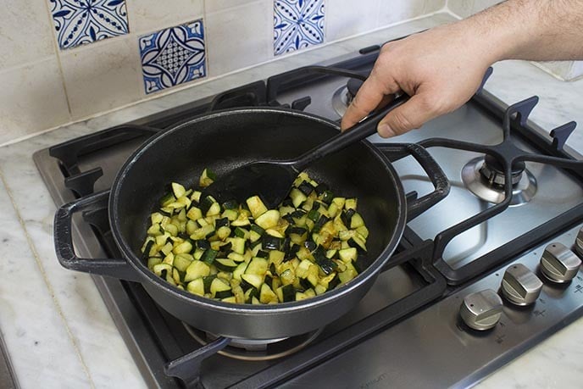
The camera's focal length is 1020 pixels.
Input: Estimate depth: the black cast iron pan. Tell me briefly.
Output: Its depth is about 101.4 centimeters.
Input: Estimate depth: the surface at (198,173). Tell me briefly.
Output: Its depth is about 101.1 centimeters.
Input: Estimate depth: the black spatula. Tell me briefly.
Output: Its depth is about 95.2 centimeters.
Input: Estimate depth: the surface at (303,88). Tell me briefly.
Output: Its depth is about 115.3 centimeters.
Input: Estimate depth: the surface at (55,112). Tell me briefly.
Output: Its depth is about 108.2 centimeters.
